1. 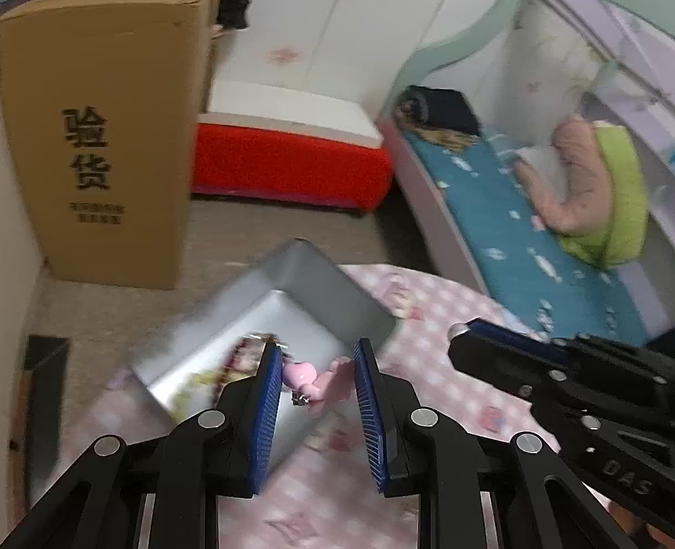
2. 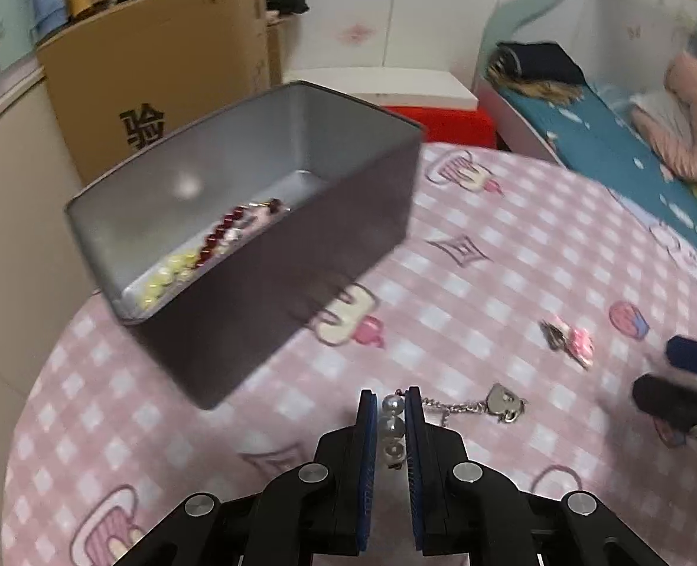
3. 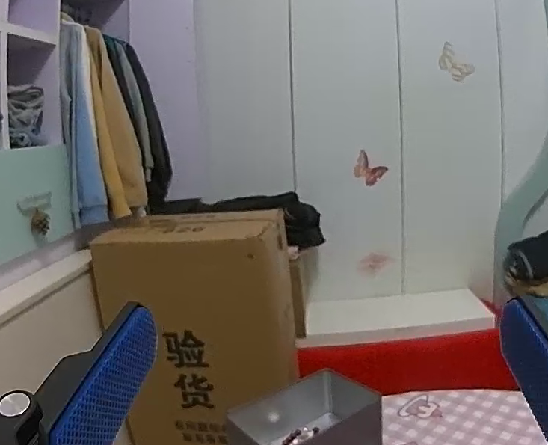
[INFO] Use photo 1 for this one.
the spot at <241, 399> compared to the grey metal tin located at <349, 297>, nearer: the spot at <241, 399>
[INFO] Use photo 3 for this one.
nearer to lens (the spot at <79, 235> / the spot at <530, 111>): the spot at <79, 235>
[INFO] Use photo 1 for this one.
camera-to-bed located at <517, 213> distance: 123.1cm
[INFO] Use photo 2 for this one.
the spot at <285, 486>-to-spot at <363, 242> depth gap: 9.7cm
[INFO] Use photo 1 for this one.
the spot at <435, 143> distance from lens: 128.7cm
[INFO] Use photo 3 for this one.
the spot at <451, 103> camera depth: 158.6cm
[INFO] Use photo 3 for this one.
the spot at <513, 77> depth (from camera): 153.6cm
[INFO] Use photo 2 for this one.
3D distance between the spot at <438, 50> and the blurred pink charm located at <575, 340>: 142.9cm
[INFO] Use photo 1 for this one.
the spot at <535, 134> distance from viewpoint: 168.5cm
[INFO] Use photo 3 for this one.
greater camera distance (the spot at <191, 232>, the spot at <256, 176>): the spot at <256, 176>
